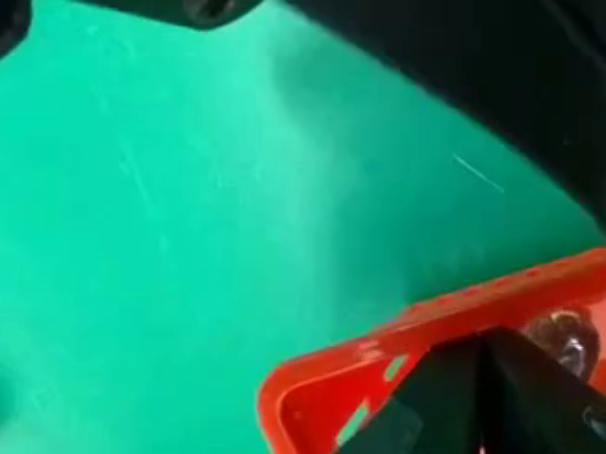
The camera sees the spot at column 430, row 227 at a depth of 0.128 meters.
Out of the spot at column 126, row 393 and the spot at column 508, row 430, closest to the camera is the spot at column 508, row 430.
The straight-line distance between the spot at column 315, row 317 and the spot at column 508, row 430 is 0.066 meters.
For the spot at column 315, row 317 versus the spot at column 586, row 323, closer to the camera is the spot at column 586, row 323.
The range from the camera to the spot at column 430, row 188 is 0.127 meters.
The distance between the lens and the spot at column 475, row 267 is 0.128 meters.
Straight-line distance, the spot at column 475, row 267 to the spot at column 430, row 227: 0.014 meters.
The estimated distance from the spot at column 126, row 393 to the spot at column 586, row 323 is 0.108 meters.
